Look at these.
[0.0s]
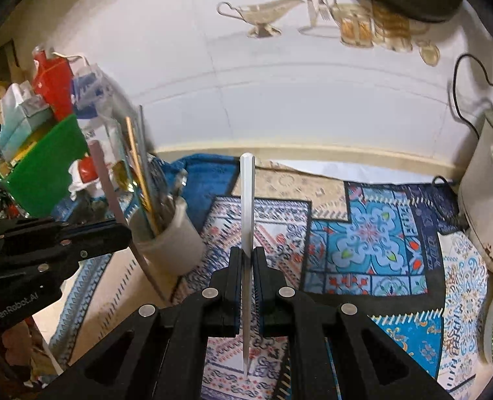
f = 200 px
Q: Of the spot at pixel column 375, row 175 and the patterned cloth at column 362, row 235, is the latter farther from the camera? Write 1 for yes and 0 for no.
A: 0
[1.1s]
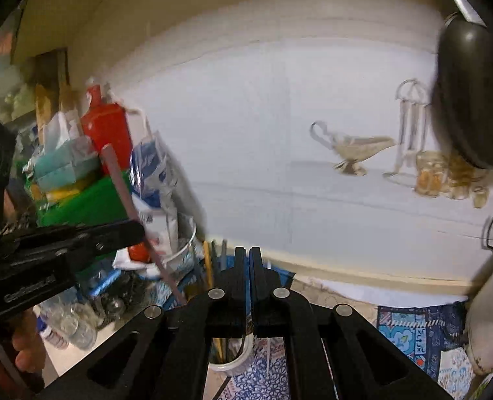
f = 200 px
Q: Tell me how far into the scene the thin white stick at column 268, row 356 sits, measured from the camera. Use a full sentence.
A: From the viewpoint of this photo, the thin white stick at column 268, row 356 is 10.9 inches away.
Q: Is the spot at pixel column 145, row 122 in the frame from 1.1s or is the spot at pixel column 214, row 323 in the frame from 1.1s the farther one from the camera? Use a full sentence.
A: Seen from the camera, of the spot at pixel column 145, row 122 in the frame from 1.1s and the spot at pixel column 214, row 323 in the frame from 1.1s the further one is the spot at pixel column 145, row 122 in the frame from 1.1s.
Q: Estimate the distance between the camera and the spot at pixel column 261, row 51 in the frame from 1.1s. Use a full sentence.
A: The distance from the camera to the spot at pixel column 261, row 51 in the frame from 1.1s is 9.7 inches.
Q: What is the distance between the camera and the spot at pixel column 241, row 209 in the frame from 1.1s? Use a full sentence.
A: The camera depth at the spot at pixel column 241, row 209 in the frame from 1.1s is 16.9 inches.
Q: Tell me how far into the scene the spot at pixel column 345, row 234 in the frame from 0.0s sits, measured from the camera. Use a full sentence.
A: Measured from the camera, the spot at pixel column 345, row 234 in the frame from 0.0s is 10.8 inches away.
